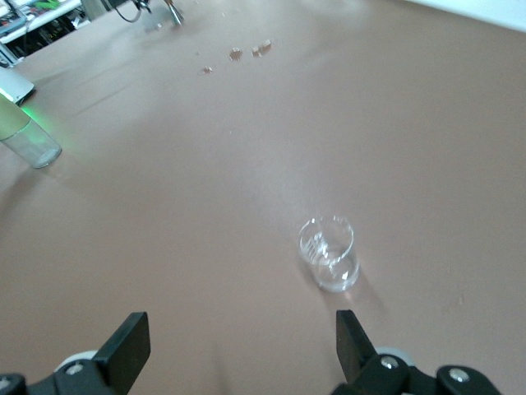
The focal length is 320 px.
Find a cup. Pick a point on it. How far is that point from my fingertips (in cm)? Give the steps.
Where the fingertips would meet: pixel (243, 314), depth ≈ 16.4 cm
Cup: pixel (325, 242), depth ≈ 32.6 cm
Forward = object depth - fingertip depth = 32.6 - 16.4 = 16.2 cm
Right of the fingertips ≈ 7.3 cm
Down from the fingertips ≈ -1.5 cm
Distance = √(forward² + right² + down²) = √(16.2² + 7.3² + (-1.5)²) = 17.8 cm
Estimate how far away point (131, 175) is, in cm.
53.7
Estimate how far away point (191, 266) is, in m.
0.369
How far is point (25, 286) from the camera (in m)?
0.446
